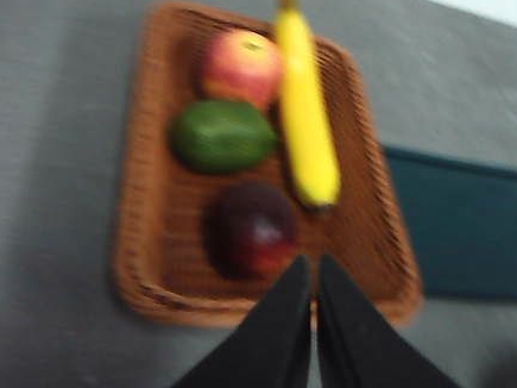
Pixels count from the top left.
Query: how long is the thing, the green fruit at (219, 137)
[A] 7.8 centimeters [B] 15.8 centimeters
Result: A
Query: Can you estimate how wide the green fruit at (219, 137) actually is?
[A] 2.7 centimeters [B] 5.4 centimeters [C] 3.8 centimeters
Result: B
